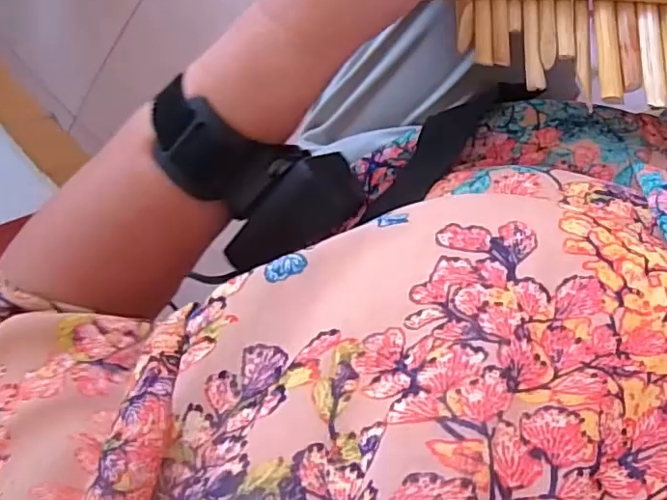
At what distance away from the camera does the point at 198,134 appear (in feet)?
0.78

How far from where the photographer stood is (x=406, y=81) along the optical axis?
0.34m

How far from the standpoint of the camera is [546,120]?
289mm

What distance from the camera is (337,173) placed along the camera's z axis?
0.834 ft

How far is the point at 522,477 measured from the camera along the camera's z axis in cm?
12.6

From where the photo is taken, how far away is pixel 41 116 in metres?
0.92

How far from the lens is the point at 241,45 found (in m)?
0.23

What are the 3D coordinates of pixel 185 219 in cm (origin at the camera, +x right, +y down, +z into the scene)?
(-6.5, -1.3, 25.5)

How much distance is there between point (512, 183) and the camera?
0.23m

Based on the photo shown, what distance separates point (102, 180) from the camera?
0.25m

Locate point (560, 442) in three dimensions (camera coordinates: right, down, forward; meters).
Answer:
(0.053, 0.047, 0.130)

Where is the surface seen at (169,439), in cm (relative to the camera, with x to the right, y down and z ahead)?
(-4.9, 5.3, 16.0)
